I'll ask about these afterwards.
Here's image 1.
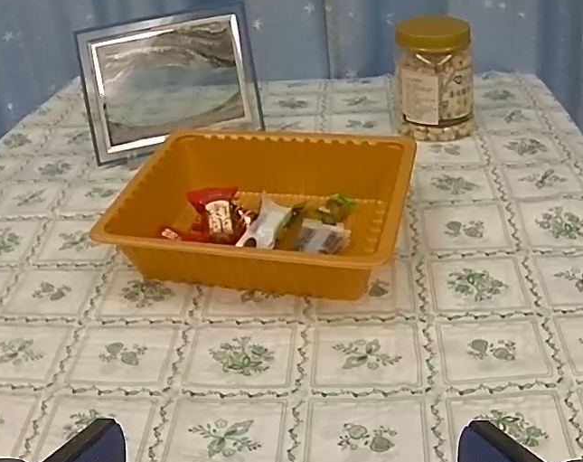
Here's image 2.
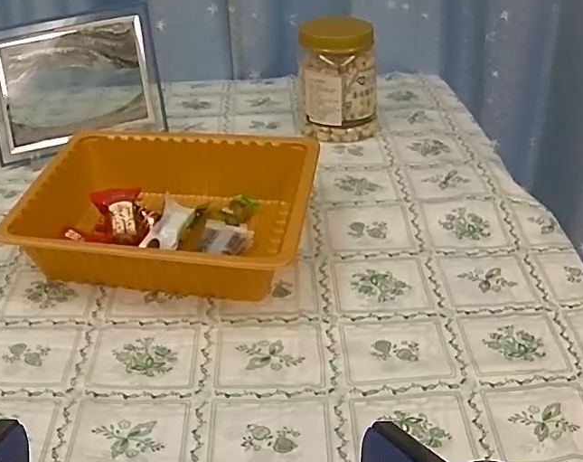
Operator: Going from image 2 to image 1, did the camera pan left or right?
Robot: left
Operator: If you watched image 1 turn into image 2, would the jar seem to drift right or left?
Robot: left
